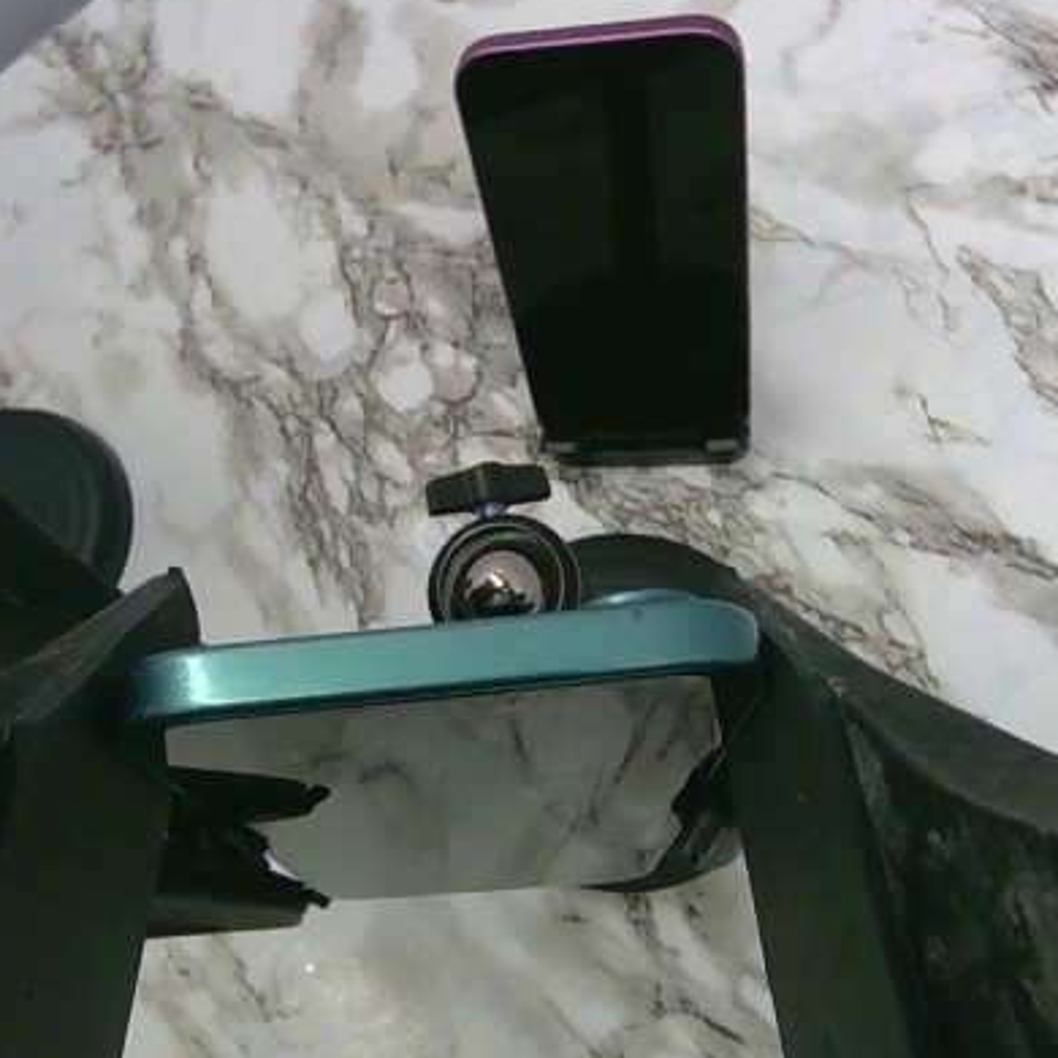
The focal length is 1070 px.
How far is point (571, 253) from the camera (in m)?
0.30
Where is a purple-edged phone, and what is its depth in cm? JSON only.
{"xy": [606, 131], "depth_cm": 26.8}
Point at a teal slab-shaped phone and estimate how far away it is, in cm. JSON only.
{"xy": [514, 750], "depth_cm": 12.7}
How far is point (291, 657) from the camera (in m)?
0.11
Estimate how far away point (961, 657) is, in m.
0.33
